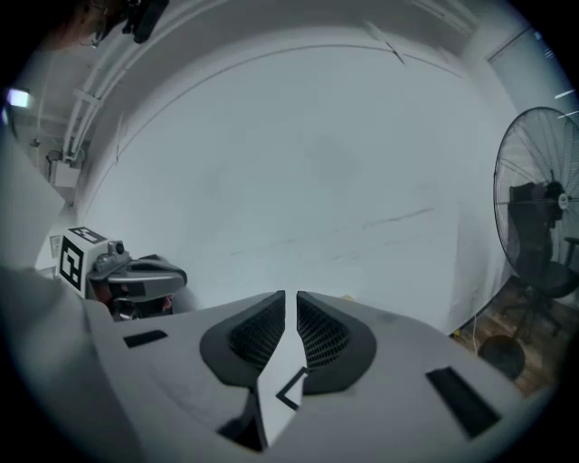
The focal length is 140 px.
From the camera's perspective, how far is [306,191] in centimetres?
55.5

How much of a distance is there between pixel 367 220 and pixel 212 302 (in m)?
0.905

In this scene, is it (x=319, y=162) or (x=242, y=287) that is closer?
(x=319, y=162)

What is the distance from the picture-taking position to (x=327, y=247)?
564mm

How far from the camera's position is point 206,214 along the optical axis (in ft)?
2.019

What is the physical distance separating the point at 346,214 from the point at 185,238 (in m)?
0.823

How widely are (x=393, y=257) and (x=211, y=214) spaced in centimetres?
88.2

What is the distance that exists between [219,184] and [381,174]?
73.9 centimetres

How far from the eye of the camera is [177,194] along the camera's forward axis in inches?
24.67

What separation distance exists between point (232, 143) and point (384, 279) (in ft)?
3.156

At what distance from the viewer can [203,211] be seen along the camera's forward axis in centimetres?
61.6

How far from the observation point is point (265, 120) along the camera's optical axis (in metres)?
0.540

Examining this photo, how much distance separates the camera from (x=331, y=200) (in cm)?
54.7

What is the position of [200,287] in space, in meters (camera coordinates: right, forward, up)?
(-0.517, 0.658, -0.339)

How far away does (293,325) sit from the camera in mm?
604

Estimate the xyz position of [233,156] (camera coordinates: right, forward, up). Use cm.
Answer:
(-27.0, 57.3, 33.1)

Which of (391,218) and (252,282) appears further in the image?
(252,282)

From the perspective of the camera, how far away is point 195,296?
67.0cm

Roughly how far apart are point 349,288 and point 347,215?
13.02 inches

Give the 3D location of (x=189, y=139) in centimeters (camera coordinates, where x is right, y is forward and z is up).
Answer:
(-57.4, 58.7, 49.5)

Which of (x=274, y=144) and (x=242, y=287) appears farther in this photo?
(x=242, y=287)
